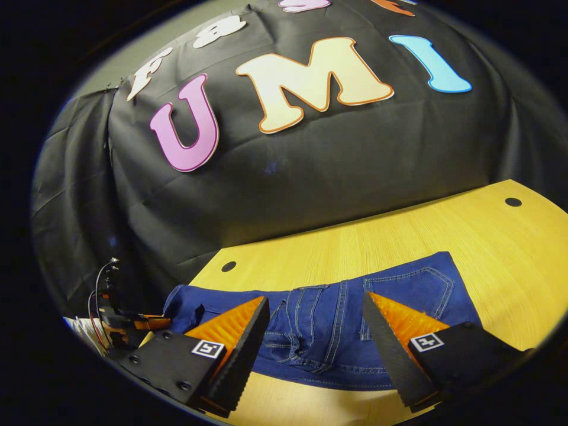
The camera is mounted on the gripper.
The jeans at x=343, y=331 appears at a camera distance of 18.2 cm.
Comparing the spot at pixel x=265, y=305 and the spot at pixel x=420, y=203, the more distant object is the spot at pixel x=420, y=203.
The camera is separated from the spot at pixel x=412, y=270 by 21.9 cm.
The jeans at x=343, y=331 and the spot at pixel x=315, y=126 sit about 46.0 cm from each other.
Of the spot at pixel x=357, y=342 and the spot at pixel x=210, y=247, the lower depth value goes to the spot at pixel x=357, y=342.
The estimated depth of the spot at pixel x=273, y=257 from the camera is 53.1 cm.
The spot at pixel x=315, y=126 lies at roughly 40.4 cm from the camera.
